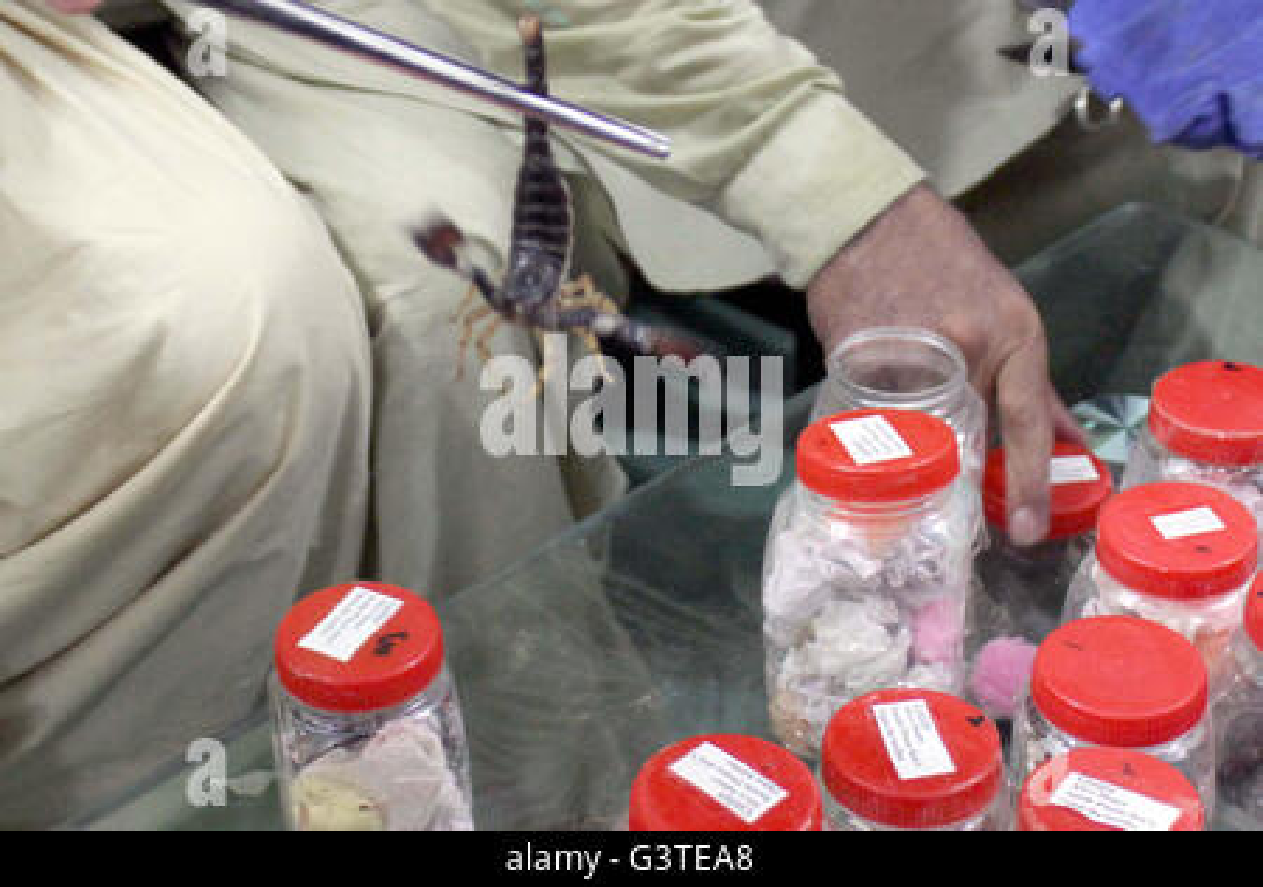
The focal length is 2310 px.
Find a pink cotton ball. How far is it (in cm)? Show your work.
Pixel: (1003, 675)
Endpoints: (989, 714), (1014, 638)
Apparent size = √((1014 − 989)² + (714 − 638)²) = 80 px
True size ≈ 2.9 cm
Depth = focal length × true size / apparent size = 2310 × 2.9 / 80 = 83.7 cm
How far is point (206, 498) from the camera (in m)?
0.921
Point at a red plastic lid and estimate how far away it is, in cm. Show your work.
Pixel: (725, 787)
Endpoints: (632, 787), (818, 790)
Apparent size = √((818 − 632)² + (790 − 787)²) = 186 px
True size ≈ 5.7 cm
Depth = focal length × true size / apparent size = 2310 × 5.7 / 186 = 70.8 cm
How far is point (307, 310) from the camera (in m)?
0.932
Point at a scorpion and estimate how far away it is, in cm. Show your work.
Pixel: (540, 254)
Endpoints: (520, 21), (607, 380)
Apparent size = √((607 − 520)² + (380 − 21)²) = 369 px
True size ≈ 14.5 cm
Depth = focal length × true size / apparent size = 2310 × 14.5 / 369 = 90.8 cm
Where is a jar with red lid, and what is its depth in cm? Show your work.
Pixel: (865, 568)
Endpoints: (815, 756), (905, 411)
Apparent size = √((905 − 815)² + (756 − 411)²) = 357 px
True size ≈ 12.7 cm
Depth = focal length × true size / apparent size = 2310 × 12.7 / 357 = 82.2 cm
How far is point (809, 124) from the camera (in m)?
0.962
